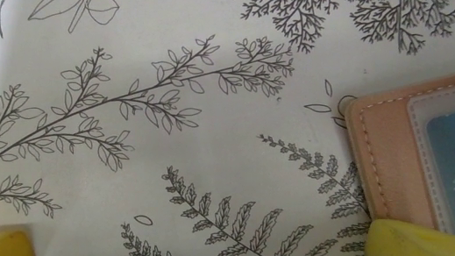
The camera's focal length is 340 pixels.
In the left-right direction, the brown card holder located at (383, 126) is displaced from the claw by 0.052 meters right.
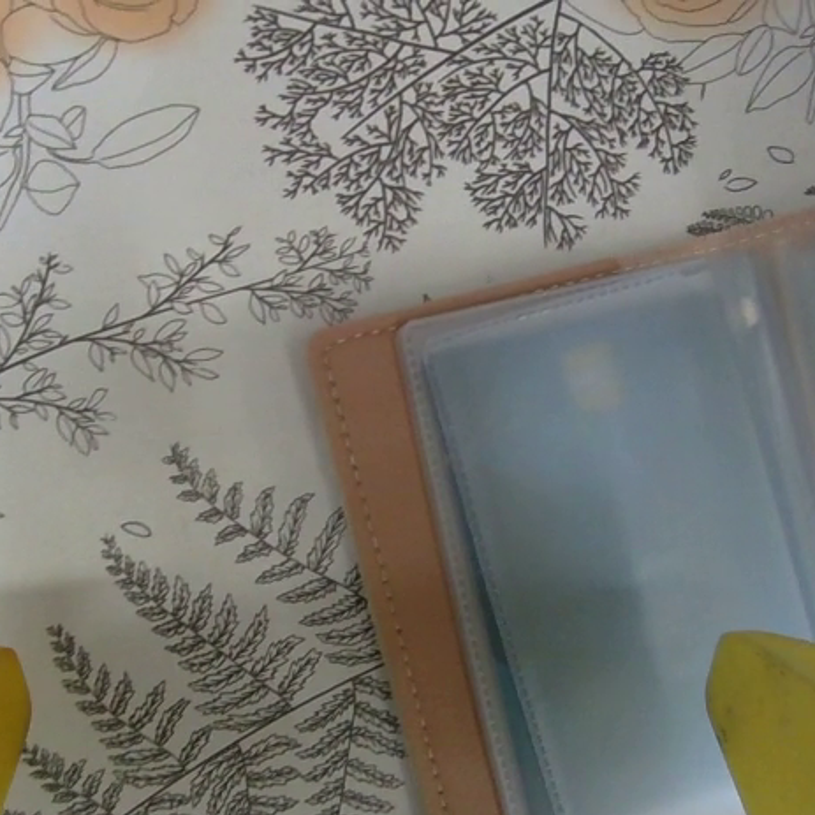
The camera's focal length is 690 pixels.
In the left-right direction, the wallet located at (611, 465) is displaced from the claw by 0.045 meters right.
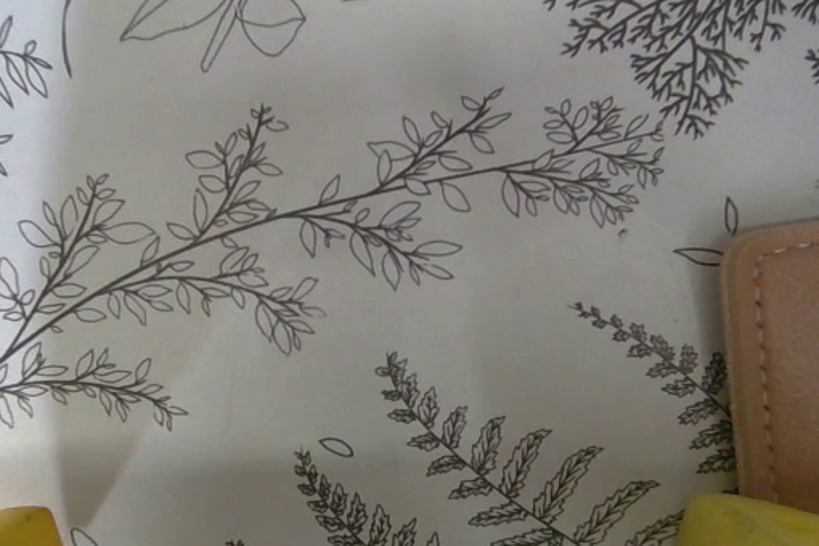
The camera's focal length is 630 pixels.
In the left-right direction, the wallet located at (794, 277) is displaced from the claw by 0.058 meters right.
